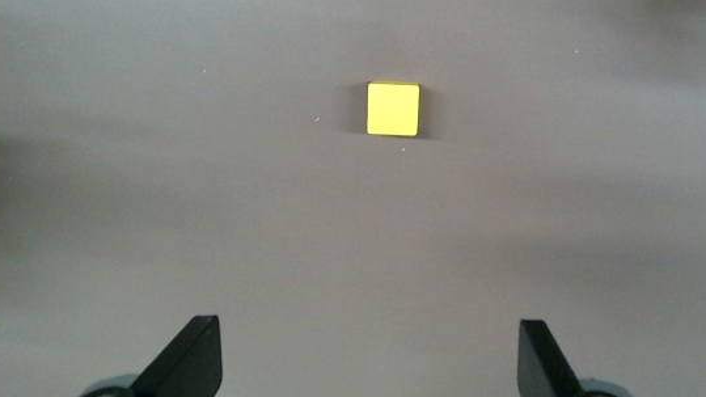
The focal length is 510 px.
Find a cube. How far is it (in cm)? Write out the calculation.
Location: (393, 109)
Endpoints: (393, 137), (396, 82)
Apparent span = √((396 − 393)² + (137 − 82)²) = 55 px
Real span ≈ 5.4 cm
Depth = focal length × real span / apparent span = 510 × 5.4 / 55 = 50.1 cm
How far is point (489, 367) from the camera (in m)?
0.61
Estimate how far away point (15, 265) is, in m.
0.60
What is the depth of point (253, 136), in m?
0.56
